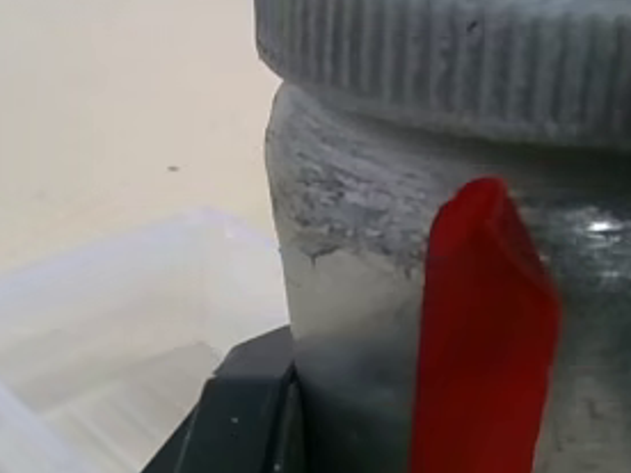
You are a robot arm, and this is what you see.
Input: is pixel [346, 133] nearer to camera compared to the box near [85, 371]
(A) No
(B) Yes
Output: B
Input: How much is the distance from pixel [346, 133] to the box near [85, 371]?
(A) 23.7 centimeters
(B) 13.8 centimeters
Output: A
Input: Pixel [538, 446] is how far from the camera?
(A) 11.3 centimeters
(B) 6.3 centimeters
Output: B
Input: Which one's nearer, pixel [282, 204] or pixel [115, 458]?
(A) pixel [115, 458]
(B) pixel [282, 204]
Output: B
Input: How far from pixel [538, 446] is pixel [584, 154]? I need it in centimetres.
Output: 2.1 centimeters
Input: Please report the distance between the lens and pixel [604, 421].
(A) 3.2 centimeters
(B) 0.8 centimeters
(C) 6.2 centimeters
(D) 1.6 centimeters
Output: C
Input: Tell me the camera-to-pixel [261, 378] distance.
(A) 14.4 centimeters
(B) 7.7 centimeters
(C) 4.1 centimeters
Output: B
